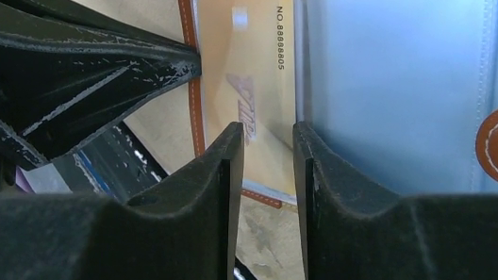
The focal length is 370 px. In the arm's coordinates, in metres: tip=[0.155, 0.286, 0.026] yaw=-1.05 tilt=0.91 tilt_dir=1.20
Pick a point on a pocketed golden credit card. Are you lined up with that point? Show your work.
Pocketed golden credit card: pixel (246, 47)
Going straight down, the gripper lands at: (282, 123)
Offset right in the picture ≈ -0.018 m
Offset up in the picture ≈ 0.031 m
Picture right, in the arm's axes = (cos(yaw), sin(yaw)) = (cos(-1.05), sin(-1.05)) = (0.498, -0.867)
Picture up, in the arm's axes = (-sin(yaw), cos(yaw)) = (0.867, 0.498)
Move = offset right × picture right + offset up × picture up = -0.018 × (0.498, -0.867) + 0.031 × (0.867, 0.498) = (0.018, 0.031) m
Target = tip + move = (0.155, 0.286) + (0.018, 0.031) = (0.173, 0.317) m
Distance to move = √(0.018² + 0.031²) = 0.036 m
Lined up (within 0.02 m)? 0.036 ≥ 0.02, so no
